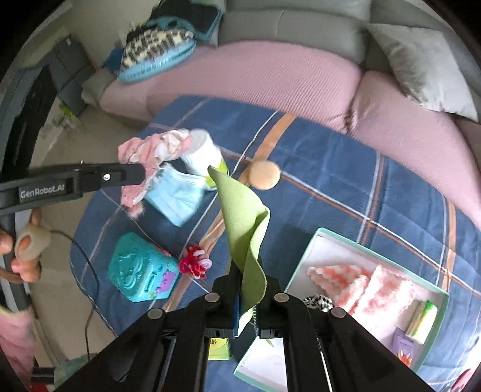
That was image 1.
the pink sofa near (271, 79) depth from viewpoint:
43.1cm
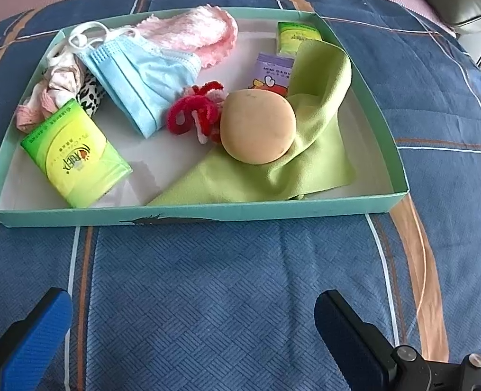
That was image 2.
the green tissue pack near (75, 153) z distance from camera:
15.6cm
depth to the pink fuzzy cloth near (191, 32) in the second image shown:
22.7cm
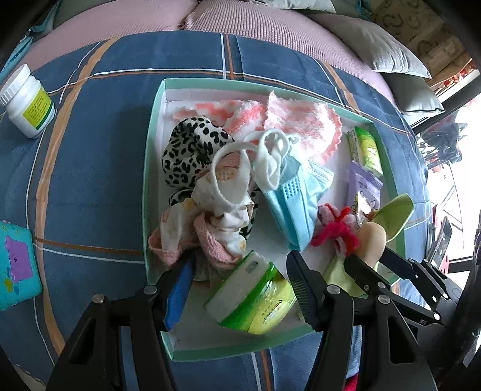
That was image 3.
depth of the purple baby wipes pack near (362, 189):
17.7cm
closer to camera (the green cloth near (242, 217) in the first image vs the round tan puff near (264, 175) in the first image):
the green cloth
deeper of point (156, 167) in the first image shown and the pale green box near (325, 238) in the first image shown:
the pale green box near (325, 238) in the first image shown
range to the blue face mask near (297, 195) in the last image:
11.8cm
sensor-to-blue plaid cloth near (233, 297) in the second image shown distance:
15.8cm
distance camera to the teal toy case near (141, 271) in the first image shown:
19.9cm
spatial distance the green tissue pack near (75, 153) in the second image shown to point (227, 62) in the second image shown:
16.8cm
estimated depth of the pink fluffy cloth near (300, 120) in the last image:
15.2cm
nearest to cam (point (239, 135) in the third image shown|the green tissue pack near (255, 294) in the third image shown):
the green tissue pack near (255, 294) in the third image shown
